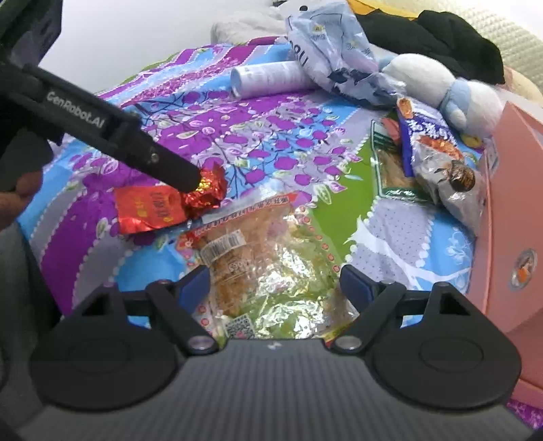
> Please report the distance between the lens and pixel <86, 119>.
Its depth is about 7.8 cm.
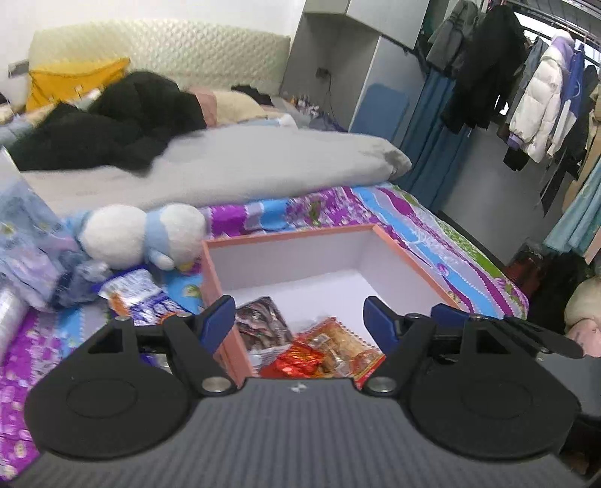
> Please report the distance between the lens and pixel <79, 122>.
Its depth is about 51.4 cm.
